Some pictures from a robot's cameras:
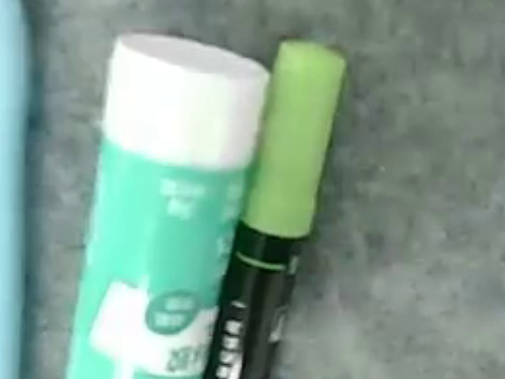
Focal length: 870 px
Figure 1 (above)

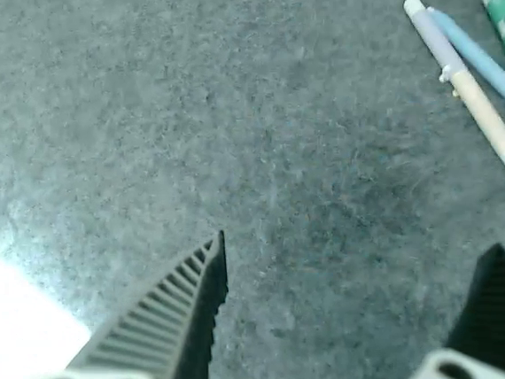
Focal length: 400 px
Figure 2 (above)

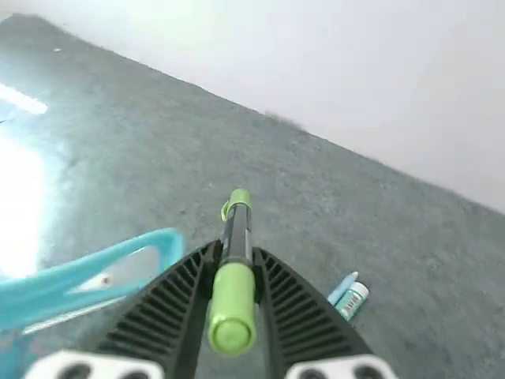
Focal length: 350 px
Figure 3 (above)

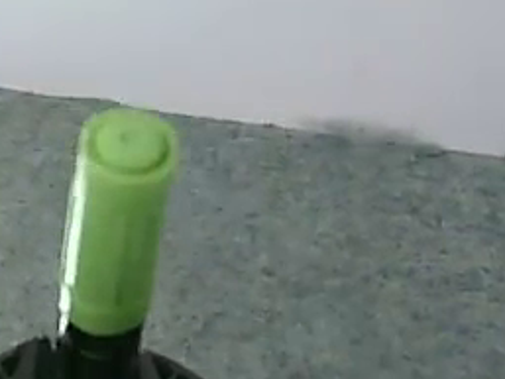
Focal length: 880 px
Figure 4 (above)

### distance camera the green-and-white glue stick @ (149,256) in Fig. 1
It's roughly 11.6 cm from the lens.

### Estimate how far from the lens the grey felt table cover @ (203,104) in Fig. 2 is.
27.6 cm from the camera.

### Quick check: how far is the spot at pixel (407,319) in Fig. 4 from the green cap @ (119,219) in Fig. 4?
I'd say 30.3 cm.

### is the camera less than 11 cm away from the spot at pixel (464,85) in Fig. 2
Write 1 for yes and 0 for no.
0

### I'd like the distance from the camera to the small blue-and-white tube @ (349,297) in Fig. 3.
Roughly 38.7 cm.

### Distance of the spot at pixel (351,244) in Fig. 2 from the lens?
Approximately 22.7 cm.

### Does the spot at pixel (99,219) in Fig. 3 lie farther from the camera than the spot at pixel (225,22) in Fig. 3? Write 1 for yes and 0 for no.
0

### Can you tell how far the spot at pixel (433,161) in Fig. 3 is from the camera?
About 51.4 cm.

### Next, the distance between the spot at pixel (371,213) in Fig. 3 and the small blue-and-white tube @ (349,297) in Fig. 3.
Approximately 12.8 cm.

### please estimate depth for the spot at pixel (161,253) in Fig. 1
Roughly 11.6 cm.

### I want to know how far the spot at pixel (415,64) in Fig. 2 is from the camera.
I'd estimate 26.4 cm.

